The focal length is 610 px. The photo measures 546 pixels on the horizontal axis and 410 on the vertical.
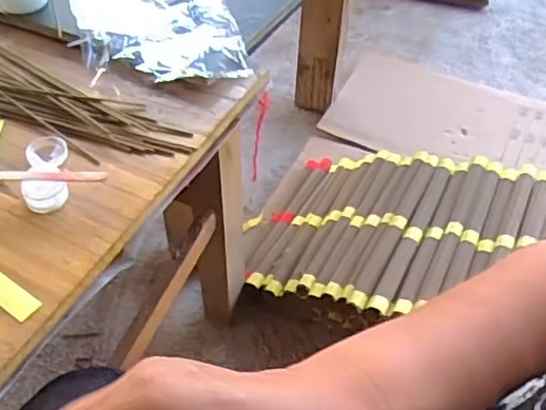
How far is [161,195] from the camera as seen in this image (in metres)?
0.52

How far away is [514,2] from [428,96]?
0.45 meters

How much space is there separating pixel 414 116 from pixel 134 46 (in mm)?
766

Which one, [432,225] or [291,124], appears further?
[291,124]

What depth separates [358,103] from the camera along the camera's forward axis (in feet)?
4.17

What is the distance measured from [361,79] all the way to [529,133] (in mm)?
340

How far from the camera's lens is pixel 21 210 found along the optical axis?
0.49 m

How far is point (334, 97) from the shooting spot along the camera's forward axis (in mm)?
1275

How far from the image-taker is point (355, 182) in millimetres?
992

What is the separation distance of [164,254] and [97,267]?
553 mm

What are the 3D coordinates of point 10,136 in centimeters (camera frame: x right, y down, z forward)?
(-25.4, -6.6, 56.0)

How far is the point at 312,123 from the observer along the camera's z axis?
1.27 metres

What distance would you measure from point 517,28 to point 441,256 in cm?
87.1

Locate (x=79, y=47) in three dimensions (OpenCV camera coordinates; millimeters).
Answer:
(-215, -175, 651)

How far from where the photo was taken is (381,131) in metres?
1.22

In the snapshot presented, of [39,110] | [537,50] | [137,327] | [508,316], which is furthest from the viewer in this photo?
[537,50]

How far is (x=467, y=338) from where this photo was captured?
9.85 inches

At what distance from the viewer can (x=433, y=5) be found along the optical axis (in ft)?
5.06

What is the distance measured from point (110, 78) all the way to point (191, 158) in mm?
137

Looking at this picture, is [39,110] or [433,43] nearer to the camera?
[39,110]

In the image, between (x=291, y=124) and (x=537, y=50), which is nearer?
(x=291, y=124)

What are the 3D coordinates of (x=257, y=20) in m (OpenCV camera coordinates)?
(-0.018, -0.206, 0.676)

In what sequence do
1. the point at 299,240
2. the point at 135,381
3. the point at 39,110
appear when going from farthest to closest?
1. the point at 299,240
2. the point at 39,110
3. the point at 135,381
